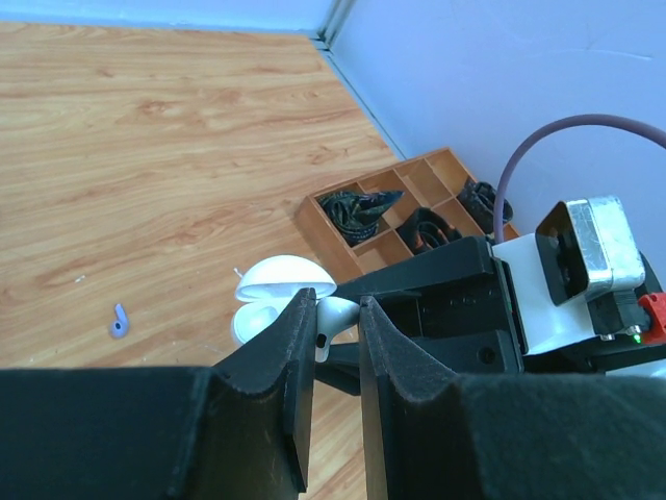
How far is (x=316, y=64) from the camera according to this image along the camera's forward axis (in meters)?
0.756

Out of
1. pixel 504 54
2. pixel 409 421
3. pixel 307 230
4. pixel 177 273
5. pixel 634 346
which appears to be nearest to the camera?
pixel 409 421

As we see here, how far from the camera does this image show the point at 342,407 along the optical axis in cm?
43.8

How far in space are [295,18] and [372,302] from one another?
31.79 inches

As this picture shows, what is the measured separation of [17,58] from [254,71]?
312 millimetres

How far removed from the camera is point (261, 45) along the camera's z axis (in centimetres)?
70.3

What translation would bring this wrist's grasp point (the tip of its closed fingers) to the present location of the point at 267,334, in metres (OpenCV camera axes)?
(-0.017, 0.002, -0.048)

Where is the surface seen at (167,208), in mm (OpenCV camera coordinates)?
(-195, -51, 458)

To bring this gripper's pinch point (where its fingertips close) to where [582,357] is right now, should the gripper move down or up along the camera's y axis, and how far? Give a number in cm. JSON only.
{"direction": "down", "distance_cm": 4.5}

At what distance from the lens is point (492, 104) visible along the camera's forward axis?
66.9 centimetres

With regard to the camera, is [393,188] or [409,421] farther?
[393,188]

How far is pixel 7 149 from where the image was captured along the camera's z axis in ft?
1.335

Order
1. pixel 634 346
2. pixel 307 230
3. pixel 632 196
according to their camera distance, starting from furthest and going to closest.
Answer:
pixel 632 196
pixel 307 230
pixel 634 346

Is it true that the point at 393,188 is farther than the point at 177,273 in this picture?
Yes

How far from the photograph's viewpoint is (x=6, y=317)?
0.337 metres

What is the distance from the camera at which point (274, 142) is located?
594 mm

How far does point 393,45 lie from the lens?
766 mm

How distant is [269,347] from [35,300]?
0.361m

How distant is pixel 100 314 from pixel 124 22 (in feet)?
1.496

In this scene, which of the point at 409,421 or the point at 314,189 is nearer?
the point at 409,421

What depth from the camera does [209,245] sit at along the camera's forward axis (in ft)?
1.511

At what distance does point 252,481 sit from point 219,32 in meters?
0.751

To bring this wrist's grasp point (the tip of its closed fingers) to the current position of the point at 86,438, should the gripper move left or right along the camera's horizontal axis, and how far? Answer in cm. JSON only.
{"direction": "left", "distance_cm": 1.9}

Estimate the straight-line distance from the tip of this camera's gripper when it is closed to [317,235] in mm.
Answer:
369

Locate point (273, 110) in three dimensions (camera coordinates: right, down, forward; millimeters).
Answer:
(-103, -221, 629)

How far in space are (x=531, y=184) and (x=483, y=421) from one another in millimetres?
713

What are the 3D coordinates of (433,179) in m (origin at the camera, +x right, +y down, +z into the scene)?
(0.153, -0.121, 0.664)
